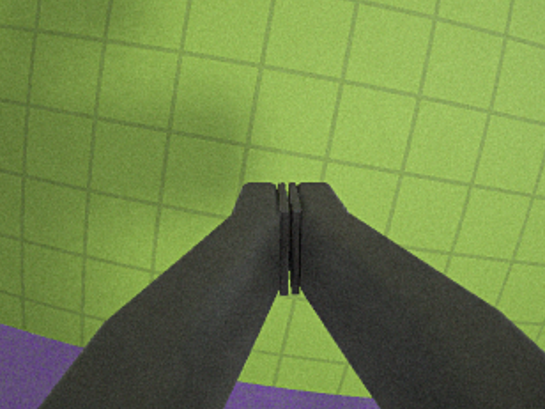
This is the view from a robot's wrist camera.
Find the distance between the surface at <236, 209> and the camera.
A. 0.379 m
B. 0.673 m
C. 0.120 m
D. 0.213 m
C.
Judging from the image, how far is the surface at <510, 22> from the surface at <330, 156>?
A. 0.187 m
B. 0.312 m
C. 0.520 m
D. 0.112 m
D.
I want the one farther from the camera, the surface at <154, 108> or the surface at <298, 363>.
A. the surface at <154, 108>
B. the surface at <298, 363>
B.
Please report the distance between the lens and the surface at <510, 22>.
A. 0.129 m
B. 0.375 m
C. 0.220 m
C.
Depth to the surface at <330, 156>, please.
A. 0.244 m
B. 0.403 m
A.
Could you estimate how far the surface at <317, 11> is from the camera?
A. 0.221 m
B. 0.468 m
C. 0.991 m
A.
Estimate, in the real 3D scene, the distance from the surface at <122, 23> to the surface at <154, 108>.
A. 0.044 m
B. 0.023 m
A.
